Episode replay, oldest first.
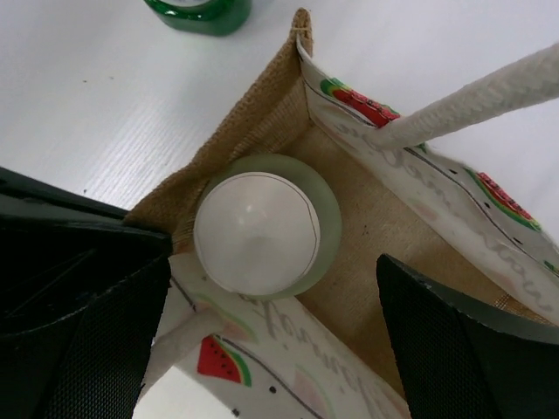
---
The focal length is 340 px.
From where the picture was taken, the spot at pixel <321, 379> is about 166mm away.
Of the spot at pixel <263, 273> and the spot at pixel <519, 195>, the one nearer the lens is the spot at pixel <263, 273>.
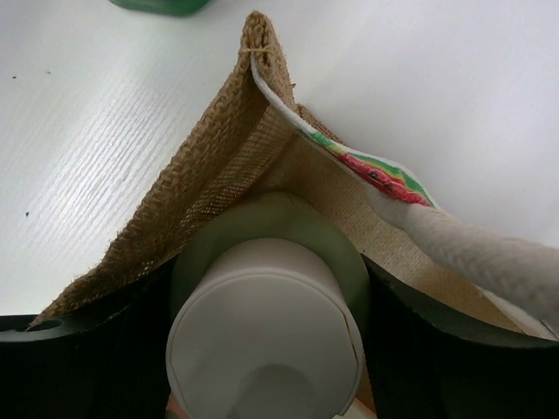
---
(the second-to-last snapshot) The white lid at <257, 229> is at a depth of 124mm.
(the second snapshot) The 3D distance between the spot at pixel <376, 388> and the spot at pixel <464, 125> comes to 187mm.
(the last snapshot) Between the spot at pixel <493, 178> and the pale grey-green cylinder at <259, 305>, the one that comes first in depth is the pale grey-green cylinder at <259, 305>.
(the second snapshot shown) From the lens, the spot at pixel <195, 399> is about 82mm away.
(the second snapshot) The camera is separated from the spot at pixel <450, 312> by 86mm.
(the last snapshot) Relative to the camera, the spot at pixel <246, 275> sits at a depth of 79mm.
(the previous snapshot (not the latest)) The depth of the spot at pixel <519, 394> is 62mm.
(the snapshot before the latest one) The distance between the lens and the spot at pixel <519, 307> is 247mm.
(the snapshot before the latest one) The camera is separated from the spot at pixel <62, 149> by 287mm.
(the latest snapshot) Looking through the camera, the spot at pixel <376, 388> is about 110mm away.
